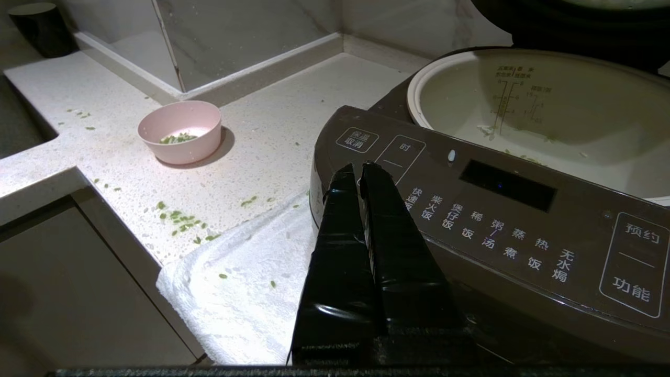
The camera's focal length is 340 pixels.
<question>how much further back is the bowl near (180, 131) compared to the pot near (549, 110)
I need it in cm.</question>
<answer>16.9 cm</answer>
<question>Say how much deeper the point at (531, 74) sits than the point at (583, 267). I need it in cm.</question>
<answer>23.1 cm</answer>
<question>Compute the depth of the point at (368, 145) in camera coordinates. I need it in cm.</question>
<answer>20.1 cm</answer>
